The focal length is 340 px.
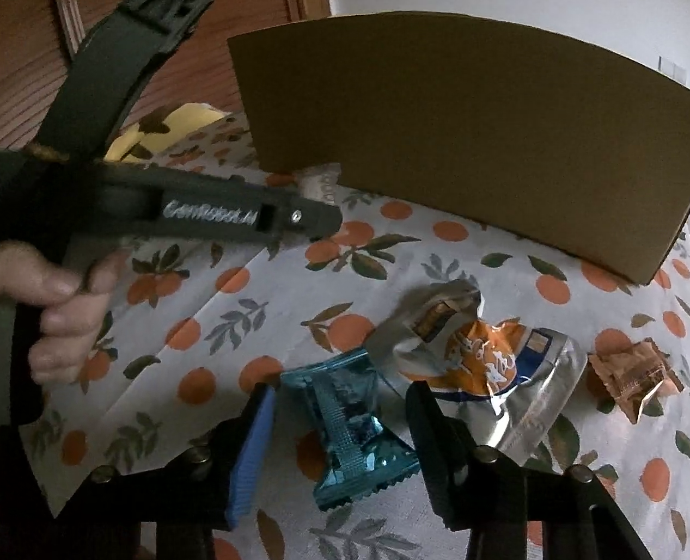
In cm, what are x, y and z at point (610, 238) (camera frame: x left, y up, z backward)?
(-15.1, 2.7, -14.6)

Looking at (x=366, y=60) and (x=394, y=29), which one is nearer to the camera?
(x=394, y=29)

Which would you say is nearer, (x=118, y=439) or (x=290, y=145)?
(x=118, y=439)

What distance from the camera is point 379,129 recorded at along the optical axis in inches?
7.44

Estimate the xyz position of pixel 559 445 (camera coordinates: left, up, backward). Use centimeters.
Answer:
(-8.5, -6.3, -10.0)

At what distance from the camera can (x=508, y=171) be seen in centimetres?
16.2

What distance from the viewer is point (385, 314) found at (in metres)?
0.15

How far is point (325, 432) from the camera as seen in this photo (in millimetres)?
106

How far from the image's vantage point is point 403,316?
15.3 cm

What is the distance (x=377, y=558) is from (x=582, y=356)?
0.360 ft

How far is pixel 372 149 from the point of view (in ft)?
0.67

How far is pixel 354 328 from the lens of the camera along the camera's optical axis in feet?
0.50

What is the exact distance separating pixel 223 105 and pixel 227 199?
35.61 inches

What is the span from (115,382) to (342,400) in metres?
0.12

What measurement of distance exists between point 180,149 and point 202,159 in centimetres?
7.8

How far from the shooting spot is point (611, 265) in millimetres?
155

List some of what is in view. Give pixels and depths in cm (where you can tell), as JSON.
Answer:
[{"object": "blue foil packet", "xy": [349, 429], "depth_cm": 10.5}, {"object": "brown packet", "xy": [633, 375]}]

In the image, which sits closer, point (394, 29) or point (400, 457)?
point (400, 457)
